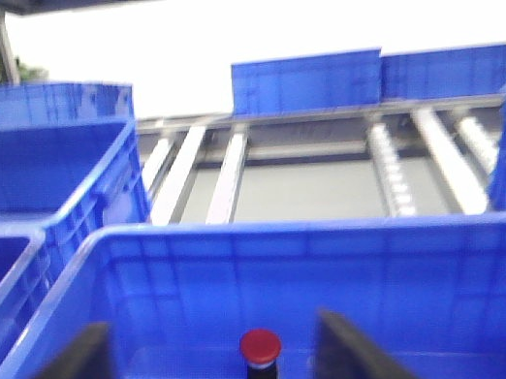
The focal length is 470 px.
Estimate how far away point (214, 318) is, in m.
0.504
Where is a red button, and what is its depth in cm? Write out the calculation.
Location: (260, 344)
Opposite edges: (240, 346), (281, 346)
Size in pixels = 281 - 240 = 41 px
Real size ≈ 3.6 cm
Depth = focal length × real size / size in pixels = 470 × 3.6 / 41 = 41.3 cm
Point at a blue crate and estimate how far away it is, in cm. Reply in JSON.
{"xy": [21, 106], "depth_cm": 151.3}
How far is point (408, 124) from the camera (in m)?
0.990
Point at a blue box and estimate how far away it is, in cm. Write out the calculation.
Location: (339, 79)
Opposite edges: (233, 91), (380, 76)
Size in pixels = √((380 - 233)² + (91 - 76)²) = 148 px
Real size ≈ 39.8 cm
Depth = focal length × real size / size in pixels = 470 × 39.8 / 148 = 126.4 cm
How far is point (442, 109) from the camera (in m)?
0.966
